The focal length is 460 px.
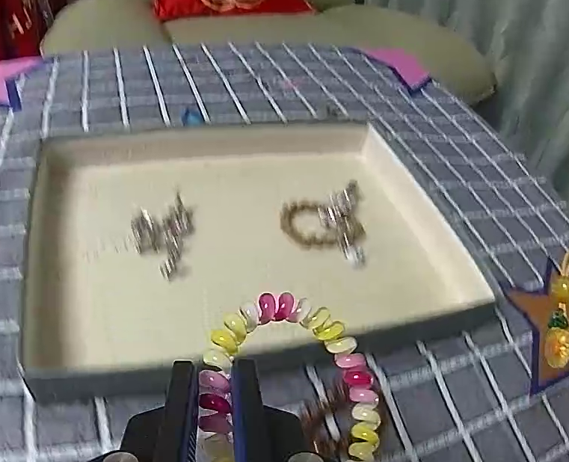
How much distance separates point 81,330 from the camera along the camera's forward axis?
9.49 inches

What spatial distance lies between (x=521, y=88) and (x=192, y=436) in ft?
3.564

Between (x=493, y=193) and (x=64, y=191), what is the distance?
402 millimetres

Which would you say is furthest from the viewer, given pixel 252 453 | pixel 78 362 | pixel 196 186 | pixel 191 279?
pixel 196 186

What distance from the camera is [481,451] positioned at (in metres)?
0.234

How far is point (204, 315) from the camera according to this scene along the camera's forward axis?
26.6cm

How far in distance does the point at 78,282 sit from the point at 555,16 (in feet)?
3.272

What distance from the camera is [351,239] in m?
0.336

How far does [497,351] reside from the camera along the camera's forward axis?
290 millimetres

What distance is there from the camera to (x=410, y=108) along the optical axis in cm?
55.2

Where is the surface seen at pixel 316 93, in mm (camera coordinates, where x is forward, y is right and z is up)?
(525, 40, 161)

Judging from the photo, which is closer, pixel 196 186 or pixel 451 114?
pixel 196 186

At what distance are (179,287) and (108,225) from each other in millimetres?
75

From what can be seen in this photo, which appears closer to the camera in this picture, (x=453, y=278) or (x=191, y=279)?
(x=191, y=279)

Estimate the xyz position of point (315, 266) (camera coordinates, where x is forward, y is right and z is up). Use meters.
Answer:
(0.313, 0.022, -0.024)

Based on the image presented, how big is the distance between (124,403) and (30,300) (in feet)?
0.254

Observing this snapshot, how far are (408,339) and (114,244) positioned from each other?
7.85 inches

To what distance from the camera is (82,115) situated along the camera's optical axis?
41.2cm

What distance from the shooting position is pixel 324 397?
241 mm

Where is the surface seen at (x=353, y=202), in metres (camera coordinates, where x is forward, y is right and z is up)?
(0.376, 0.057, 0.024)

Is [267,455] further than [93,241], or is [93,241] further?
[93,241]

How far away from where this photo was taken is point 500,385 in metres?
0.270

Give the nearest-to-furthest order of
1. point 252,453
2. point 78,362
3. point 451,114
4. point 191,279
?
point 252,453 < point 78,362 < point 191,279 < point 451,114
